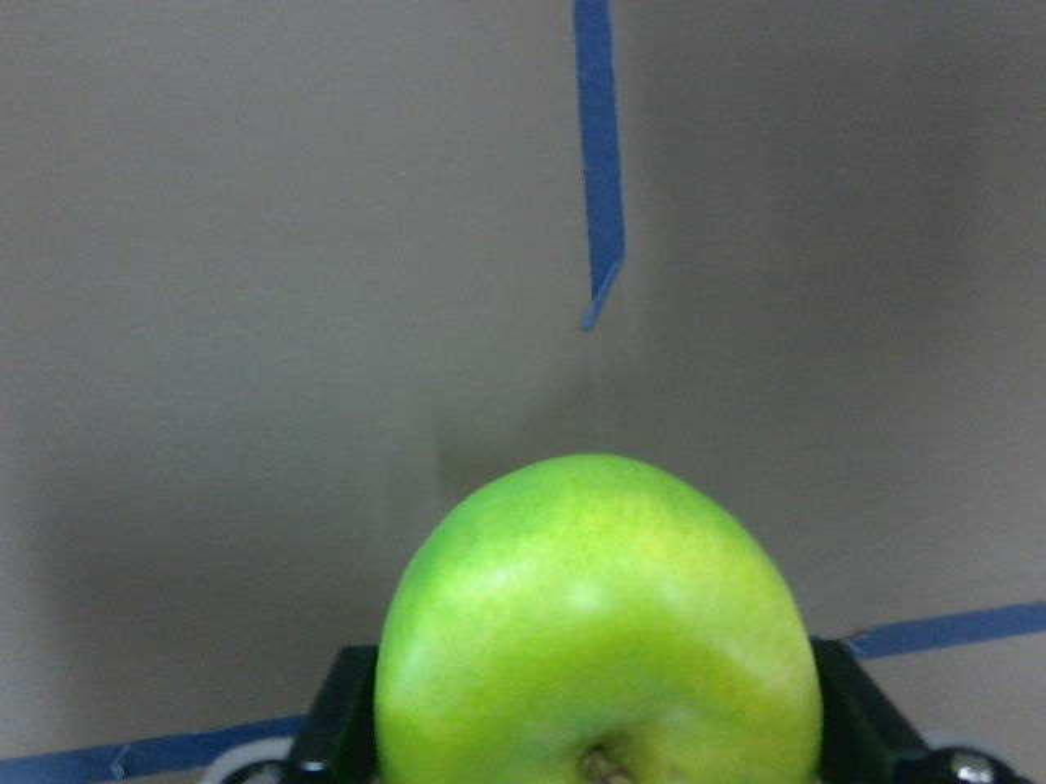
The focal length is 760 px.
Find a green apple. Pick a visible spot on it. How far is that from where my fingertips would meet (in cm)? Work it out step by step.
Where the fingertips would meet: at (586, 666), depth: about 16.0 cm
Green apple: at (590, 628), depth: about 12.2 cm
Forward = object depth - fingertip depth = 12.2 - 16.0 = -3.8 cm
Right of the fingertips: about -0.2 cm
Down from the fingertips: about -2.0 cm
Distance = sqrt(forward^2 + right^2 + down^2) = sqrt((-3.8)^2 + (-0.2)^2 + (-2.0)^2) = 4.3 cm
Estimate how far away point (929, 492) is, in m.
0.22
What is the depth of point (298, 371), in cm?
19.2
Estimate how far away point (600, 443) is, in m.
0.20
